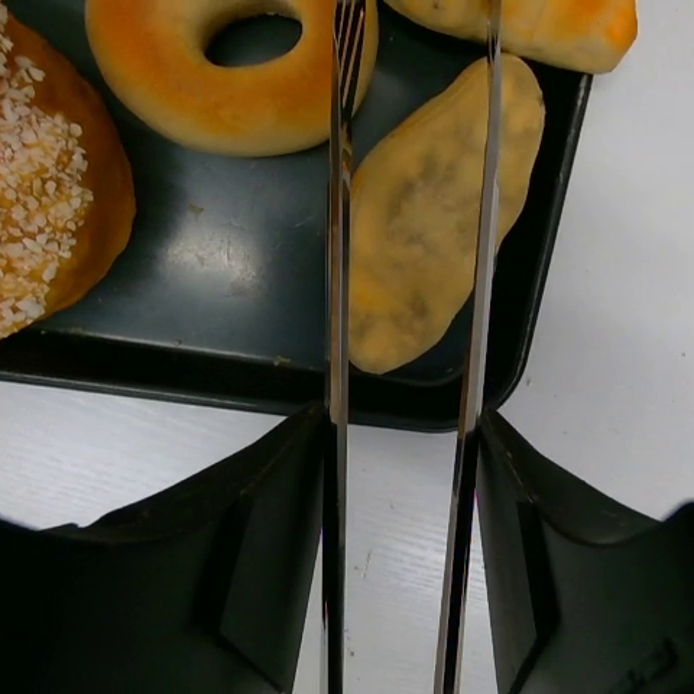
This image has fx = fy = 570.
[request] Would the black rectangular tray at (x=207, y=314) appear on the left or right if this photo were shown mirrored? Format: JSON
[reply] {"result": "right"}
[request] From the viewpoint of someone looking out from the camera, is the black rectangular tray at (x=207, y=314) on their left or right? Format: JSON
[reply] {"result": "left"}
